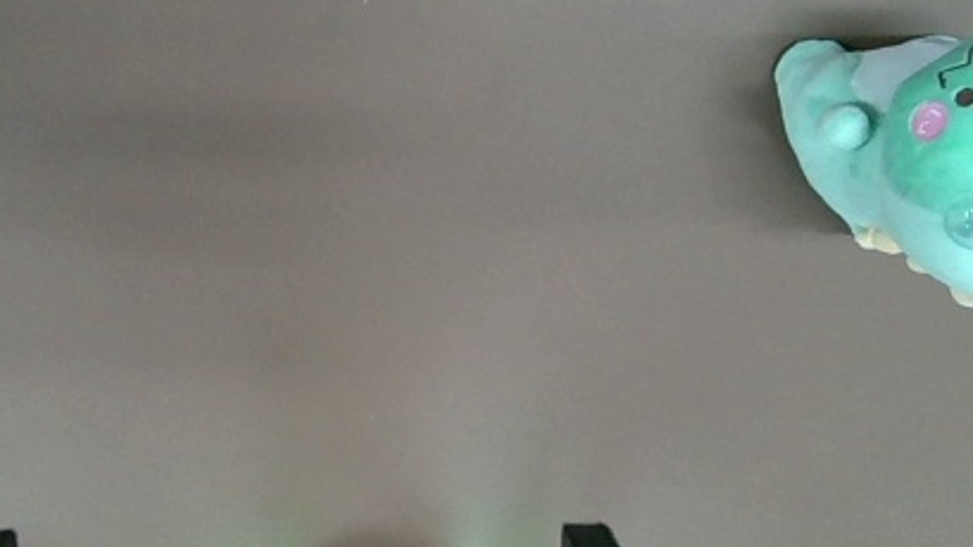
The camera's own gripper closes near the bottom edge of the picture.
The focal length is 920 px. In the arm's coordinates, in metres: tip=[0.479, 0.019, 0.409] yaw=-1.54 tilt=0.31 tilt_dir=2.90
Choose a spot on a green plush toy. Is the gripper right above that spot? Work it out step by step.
Green plush toy: pixel (957, 155)
Spot straight below the gripper: (385, 29)
Gap right in the picture ≈ 0.252 m
Gap up in the picture ≈ -0.018 m
Picture right, in the arm's axes = (cos(yaw), sin(yaw)) = (cos(-1.54), sin(-1.54)) = (0.031, -1.000)
Picture up, in the arm's axes = (-sin(yaw), cos(yaw)) = (1.000, 0.031)
Move = gap right × picture right + gap up × picture up = 0.252 × (0.031, -1.000) + (-0.018) × (1.000, 0.031) = (-0.010, -0.253) m
Target = tip + move = (0.479, 0.019) + (-0.010, -0.253) = (0.469, -0.234) m
Distance to move = √((-0.010)² + (-0.253)²) = 0.253 m
Lined up (within 0.02 m)? 0.253 ≥ 0.02, so no
